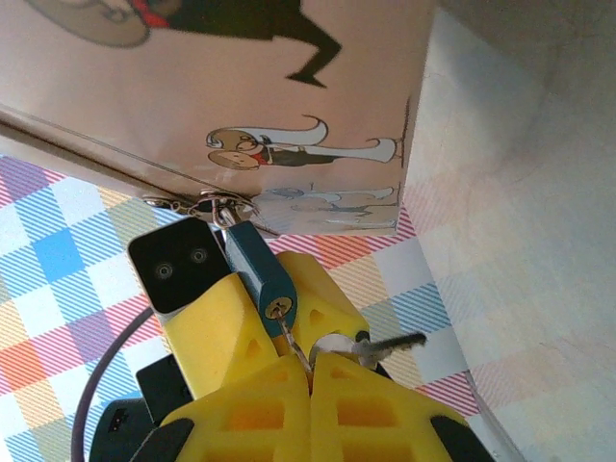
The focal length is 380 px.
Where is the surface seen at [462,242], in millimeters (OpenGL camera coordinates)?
(147, -9, -349)

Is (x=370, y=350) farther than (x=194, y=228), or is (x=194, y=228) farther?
(x=194, y=228)

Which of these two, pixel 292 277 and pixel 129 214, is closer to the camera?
pixel 292 277

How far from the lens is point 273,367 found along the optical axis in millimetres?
83

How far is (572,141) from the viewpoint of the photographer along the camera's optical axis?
143 mm

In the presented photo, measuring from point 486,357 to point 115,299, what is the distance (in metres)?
0.650

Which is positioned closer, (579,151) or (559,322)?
(579,151)

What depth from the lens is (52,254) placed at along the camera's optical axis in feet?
2.426

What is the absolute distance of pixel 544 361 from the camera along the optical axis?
261 mm

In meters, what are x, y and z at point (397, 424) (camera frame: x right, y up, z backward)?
(0.016, -0.033, -0.064)

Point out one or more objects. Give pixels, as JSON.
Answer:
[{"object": "key", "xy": [297, 349]}]

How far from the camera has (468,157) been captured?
0.253m

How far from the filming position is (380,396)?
7.1 centimetres

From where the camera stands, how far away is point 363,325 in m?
0.119

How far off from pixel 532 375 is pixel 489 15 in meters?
0.269

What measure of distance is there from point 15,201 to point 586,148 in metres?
0.901

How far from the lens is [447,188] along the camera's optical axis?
1.085 feet

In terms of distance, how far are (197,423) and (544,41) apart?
0.540 feet
